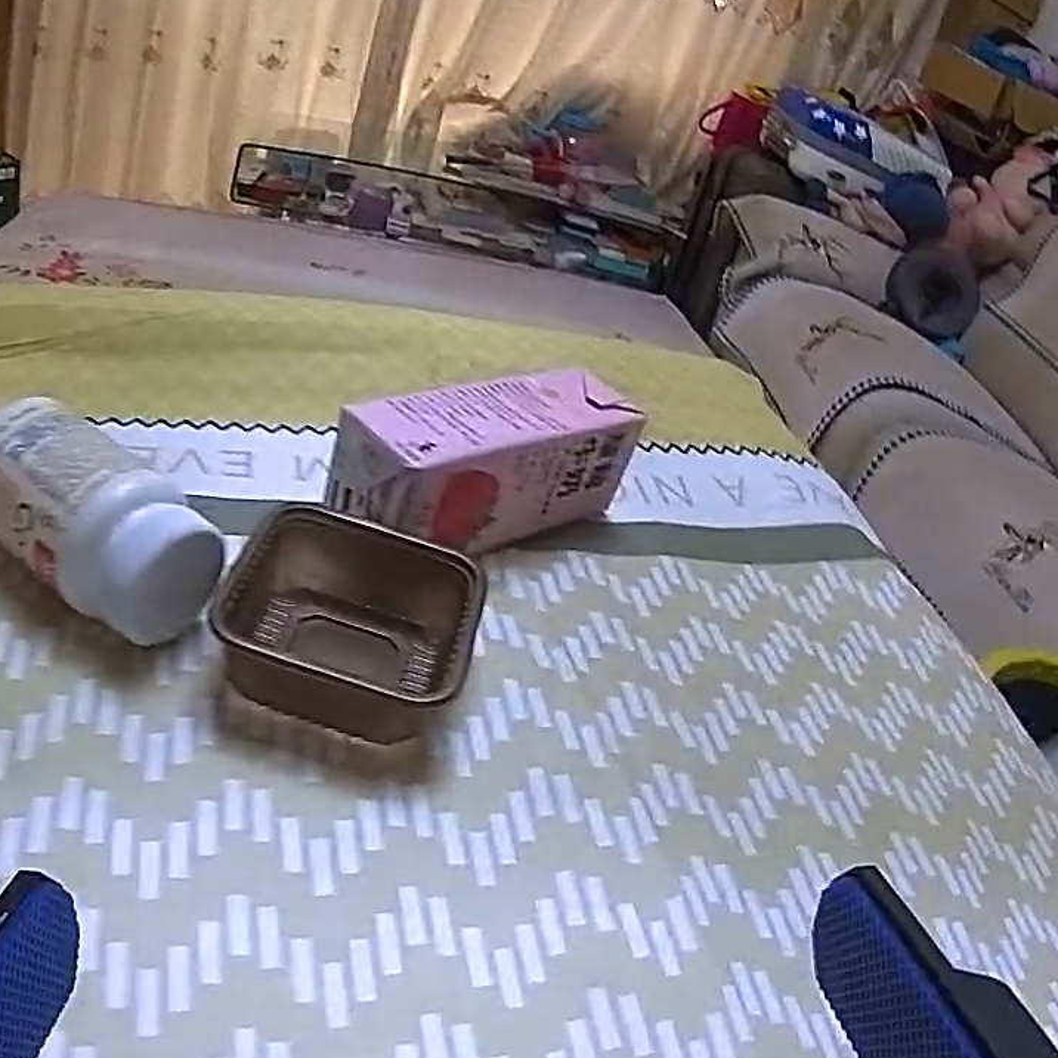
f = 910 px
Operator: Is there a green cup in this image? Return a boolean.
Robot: False
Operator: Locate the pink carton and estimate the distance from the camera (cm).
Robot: x=489, y=461, 30.1cm
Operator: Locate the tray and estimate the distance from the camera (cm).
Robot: x=349, y=624, 28.9cm
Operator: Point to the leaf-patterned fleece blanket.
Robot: Can't see any leaf-patterned fleece blanket
